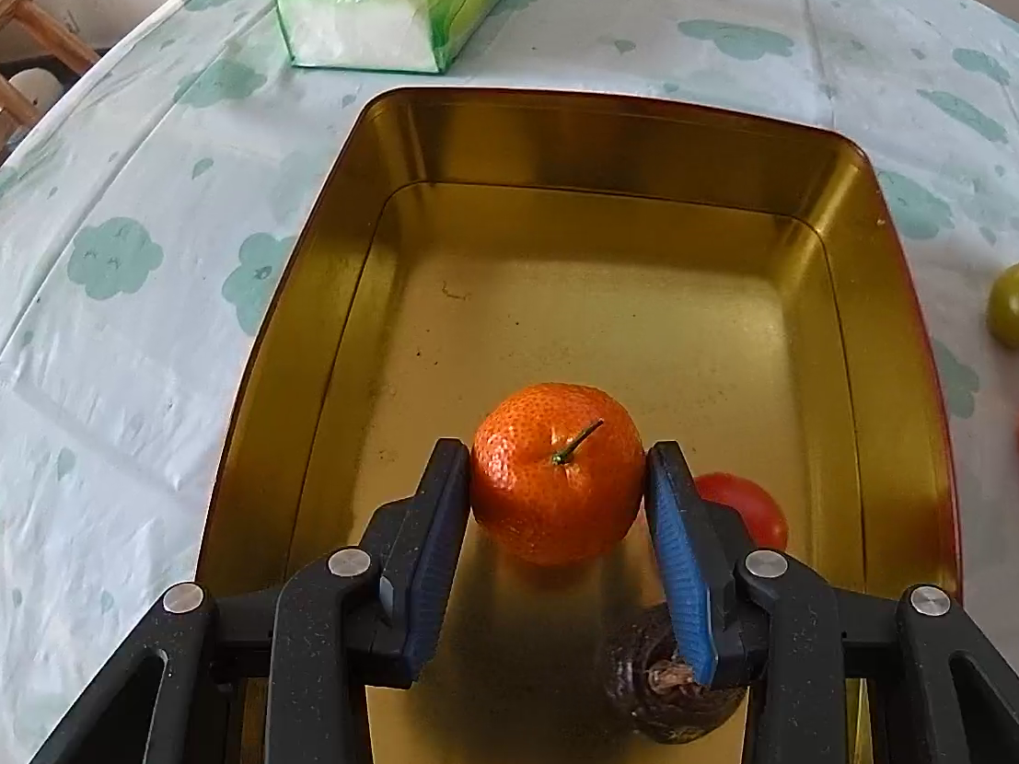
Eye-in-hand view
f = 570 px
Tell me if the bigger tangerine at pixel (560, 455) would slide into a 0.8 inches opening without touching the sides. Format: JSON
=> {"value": false}
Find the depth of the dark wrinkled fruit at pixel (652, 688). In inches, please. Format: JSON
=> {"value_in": 4.3}
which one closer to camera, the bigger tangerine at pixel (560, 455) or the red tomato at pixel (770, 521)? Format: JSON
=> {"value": "bigger tangerine"}
